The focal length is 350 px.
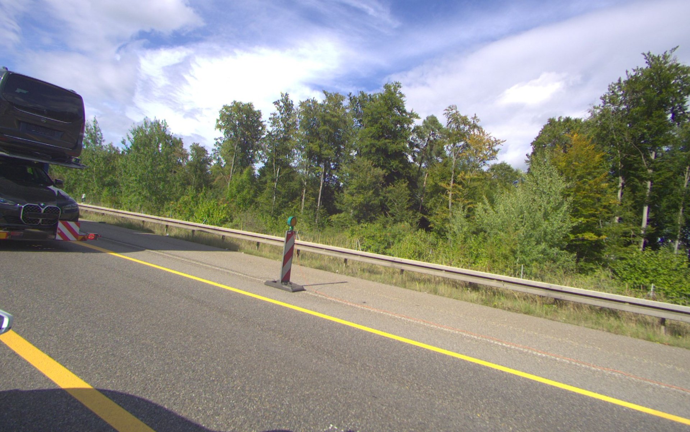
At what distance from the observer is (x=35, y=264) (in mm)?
6776

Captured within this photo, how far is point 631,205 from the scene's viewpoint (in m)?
43.7

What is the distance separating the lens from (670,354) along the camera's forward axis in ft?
20.1

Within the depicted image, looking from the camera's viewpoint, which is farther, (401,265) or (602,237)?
(602,237)

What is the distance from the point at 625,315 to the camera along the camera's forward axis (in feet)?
25.8

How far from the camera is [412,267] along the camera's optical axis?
10124mm

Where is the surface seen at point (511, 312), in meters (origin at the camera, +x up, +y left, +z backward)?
(-1.89, -3.74, -8.02)

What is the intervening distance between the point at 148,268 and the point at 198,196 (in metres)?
25.7

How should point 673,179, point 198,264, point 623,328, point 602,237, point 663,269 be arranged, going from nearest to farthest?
point 623,328
point 198,264
point 663,269
point 602,237
point 673,179

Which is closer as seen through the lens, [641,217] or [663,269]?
[663,269]

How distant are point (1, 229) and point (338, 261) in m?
8.39

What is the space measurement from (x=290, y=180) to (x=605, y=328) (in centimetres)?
7004

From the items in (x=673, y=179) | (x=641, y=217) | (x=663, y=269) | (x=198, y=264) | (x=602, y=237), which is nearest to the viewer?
(x=198, y=264)

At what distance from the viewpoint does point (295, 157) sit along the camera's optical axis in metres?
70.7

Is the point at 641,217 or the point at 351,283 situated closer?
the point at 351,283

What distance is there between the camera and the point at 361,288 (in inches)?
340

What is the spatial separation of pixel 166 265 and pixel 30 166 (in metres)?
4.37

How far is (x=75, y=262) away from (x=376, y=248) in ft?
48.0

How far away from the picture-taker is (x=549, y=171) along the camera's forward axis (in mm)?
24467

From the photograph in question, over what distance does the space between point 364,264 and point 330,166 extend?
2289 inches

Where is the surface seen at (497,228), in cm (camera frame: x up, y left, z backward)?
(-20, -1070, -2505)

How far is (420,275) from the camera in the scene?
1086 centimetres

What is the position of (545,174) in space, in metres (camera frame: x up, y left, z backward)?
(3.38, -13.78, -24.53)
